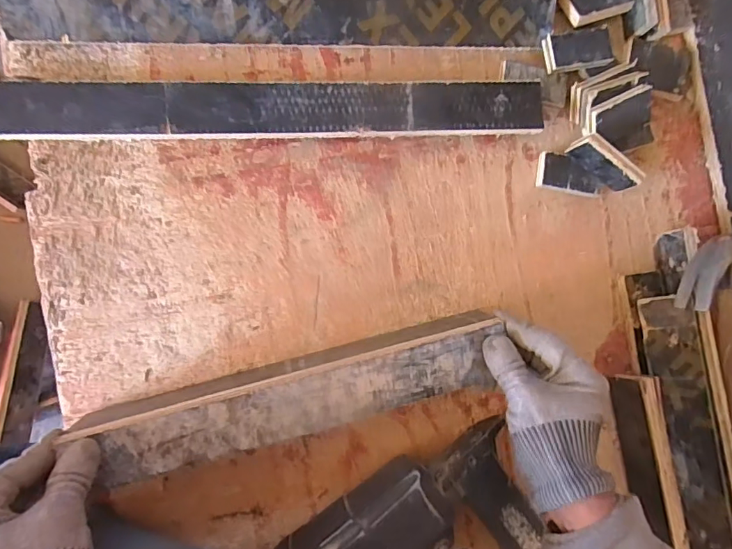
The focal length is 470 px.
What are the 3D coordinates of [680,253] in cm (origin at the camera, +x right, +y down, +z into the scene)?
(31.1, -2.0, 46.9)

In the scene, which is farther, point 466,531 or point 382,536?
point 466,531

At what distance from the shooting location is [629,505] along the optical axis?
0.315 metres

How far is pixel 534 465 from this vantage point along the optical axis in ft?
1.137

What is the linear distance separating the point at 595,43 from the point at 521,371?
0.332m

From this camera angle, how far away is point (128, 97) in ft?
1.359

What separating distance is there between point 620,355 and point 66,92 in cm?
58.9

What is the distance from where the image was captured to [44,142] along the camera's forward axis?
0.418m

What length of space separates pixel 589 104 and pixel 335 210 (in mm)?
266

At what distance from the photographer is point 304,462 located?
17.40 inches

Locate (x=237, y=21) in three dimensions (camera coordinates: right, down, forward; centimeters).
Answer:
(-11.7, -22.9, 42.3)

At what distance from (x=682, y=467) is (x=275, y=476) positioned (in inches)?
15.55

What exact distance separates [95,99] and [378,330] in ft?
1.080

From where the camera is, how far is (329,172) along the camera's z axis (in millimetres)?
451

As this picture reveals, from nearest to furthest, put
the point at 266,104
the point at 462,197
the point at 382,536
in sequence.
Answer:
the point at 382,536, the point at 266,104, the point at 462,197

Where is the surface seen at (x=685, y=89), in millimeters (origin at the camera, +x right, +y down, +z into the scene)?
(344, -199, 510)

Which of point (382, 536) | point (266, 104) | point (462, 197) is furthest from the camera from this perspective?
point (462, 197)

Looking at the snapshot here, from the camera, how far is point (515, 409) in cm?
36.0

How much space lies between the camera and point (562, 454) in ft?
1.105

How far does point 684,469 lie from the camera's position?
18.15 inches

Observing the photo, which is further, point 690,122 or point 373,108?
point 690,122

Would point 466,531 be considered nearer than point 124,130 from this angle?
No

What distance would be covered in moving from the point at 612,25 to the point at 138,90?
0.482 m
